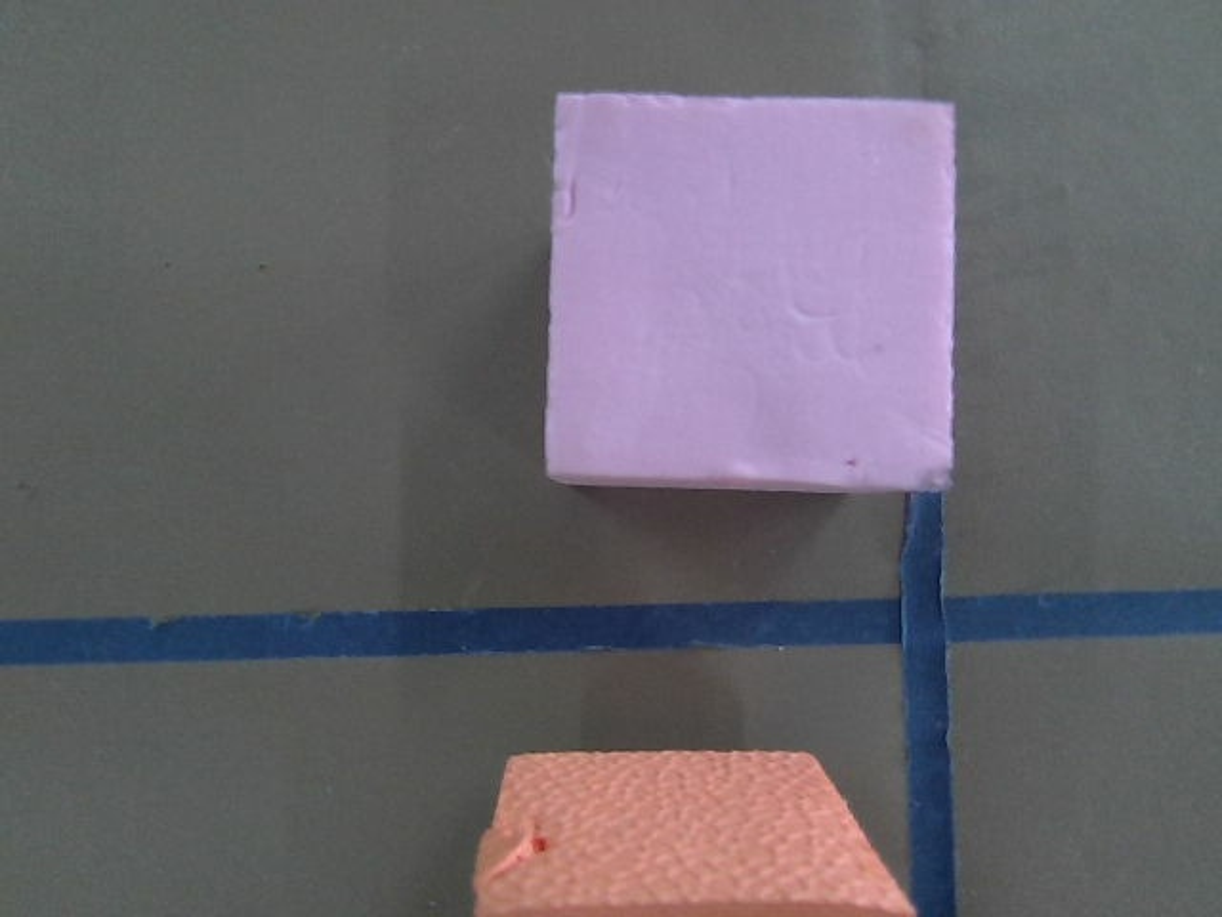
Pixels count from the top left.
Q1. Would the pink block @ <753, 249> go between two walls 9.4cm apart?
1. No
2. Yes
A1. 2

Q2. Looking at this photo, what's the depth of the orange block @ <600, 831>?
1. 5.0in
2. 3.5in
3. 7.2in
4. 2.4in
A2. 1

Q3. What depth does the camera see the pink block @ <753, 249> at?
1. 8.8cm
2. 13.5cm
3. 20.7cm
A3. 2

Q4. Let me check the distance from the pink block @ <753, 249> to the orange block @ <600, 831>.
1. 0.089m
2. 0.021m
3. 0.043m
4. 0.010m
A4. 1

